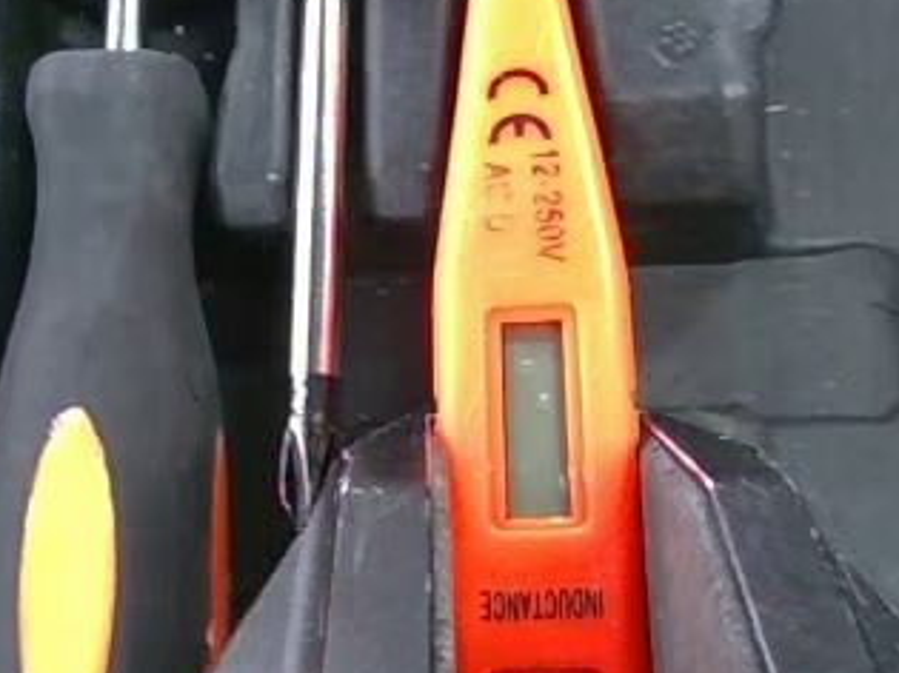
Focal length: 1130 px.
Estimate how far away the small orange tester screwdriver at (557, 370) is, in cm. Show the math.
Physical size ~ 1.6 cm
Edge pixels: (438, 374), (635, 368)
Apparent size = sqrt((635 - 438)**2 + (374 - 368)**2) = 197 px
Depth = focal length * physical size / apparent size = 1130 * 1.6 / 197 = 9.2 cm
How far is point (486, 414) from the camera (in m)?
0.091
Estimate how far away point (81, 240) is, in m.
0.111
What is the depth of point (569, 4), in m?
0.112
